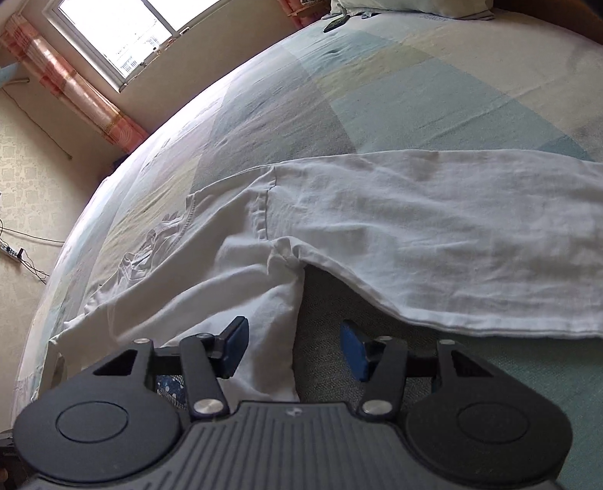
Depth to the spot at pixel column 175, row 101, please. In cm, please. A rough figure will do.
It's roughly 209 centimeters from the lens.
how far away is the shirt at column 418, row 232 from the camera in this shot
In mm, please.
Approximately 171 millimeters.
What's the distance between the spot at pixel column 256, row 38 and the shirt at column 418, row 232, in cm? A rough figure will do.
About 237 centimeters.
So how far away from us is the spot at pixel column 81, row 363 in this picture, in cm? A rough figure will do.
Its depth is about 31 centimeters.
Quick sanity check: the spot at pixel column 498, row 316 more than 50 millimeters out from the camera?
Yes.
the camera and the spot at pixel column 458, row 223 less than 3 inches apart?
No.
